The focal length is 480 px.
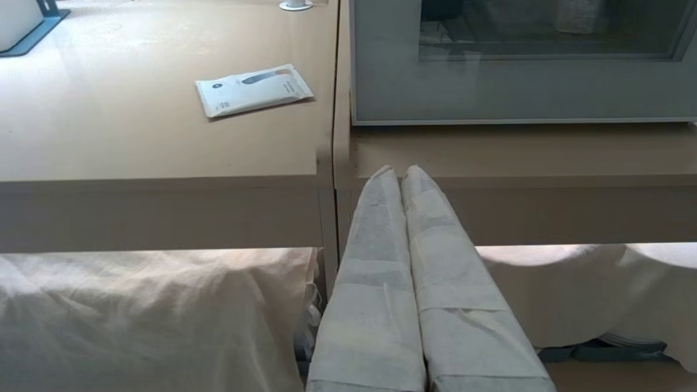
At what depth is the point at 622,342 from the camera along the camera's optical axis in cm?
80.4

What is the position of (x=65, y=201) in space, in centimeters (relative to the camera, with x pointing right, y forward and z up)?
(-27.0, 46.5, -0.5)

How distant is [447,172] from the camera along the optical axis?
0.452 m

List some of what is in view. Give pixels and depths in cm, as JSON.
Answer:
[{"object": "fridge", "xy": [535, 95], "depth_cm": 47.3}]

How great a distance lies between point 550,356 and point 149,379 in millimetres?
670

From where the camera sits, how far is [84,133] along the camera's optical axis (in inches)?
20.26

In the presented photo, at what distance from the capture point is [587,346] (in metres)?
0.811

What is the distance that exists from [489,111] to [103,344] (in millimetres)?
680

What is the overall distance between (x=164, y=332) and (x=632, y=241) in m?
0.658

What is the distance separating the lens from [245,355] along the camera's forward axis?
74.7 cm

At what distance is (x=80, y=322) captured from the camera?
0.756 meters

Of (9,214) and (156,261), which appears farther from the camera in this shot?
(156,261)

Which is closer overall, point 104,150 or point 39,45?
point 104,150

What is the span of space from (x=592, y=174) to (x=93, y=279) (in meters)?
0.728

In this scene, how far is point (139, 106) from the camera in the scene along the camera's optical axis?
0.558 meters

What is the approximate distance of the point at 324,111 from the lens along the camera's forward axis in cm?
49.1

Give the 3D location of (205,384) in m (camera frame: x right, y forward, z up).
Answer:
(-0.230, 0.768, -0.303)

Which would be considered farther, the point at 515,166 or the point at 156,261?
the point at 156,261
